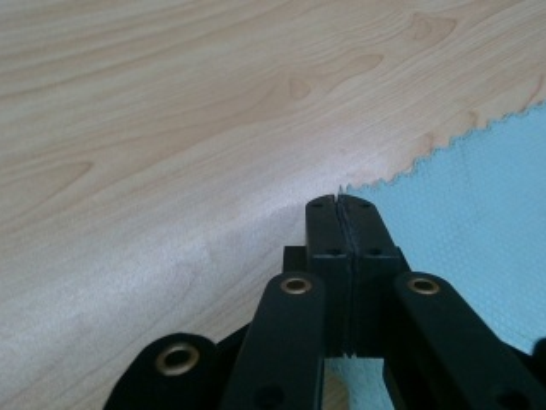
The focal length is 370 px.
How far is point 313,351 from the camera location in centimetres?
5.6

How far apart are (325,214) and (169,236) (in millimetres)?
74

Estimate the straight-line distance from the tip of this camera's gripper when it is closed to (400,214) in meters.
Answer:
0.067

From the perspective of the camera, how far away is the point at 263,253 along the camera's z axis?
15.2 centimetres

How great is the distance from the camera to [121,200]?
0.517 ft

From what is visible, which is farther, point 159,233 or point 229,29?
point 229,29

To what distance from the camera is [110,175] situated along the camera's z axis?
162mm

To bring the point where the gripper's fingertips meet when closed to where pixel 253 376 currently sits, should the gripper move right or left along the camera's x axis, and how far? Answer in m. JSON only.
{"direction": "left", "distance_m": 0.021}

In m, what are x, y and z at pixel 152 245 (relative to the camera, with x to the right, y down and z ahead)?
(-0.047, 0.016, 0.150)

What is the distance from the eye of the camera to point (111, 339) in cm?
13.5

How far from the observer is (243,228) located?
0.156 meters

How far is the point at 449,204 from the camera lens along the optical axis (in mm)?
169

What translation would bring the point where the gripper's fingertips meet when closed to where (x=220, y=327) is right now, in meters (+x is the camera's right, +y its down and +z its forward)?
(-0.038, 0.039, 0.027)

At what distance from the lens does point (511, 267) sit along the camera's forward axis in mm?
158

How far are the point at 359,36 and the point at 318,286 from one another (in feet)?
0.615

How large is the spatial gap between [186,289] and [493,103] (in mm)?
191

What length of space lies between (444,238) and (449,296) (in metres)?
0.103

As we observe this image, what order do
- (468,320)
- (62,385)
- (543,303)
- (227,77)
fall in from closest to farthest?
(468,320), (62,385), (543,303), (227,77)

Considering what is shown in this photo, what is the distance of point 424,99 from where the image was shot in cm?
19.7

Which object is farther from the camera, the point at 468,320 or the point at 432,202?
the point at 432,202

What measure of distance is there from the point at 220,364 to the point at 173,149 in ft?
0.414

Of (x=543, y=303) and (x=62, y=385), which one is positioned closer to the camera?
(x=62, y=385)

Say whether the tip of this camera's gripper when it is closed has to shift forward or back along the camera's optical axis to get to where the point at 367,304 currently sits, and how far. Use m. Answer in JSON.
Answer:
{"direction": "back", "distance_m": 0.030}

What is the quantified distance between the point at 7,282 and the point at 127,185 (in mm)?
54

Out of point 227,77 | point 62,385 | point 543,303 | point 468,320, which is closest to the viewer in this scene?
point 468,320

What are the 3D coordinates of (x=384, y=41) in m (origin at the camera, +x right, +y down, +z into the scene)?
(0.067, -0.097, 0.215)

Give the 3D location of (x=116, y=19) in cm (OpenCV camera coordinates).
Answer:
(-8.3, -9.9, 20.3)
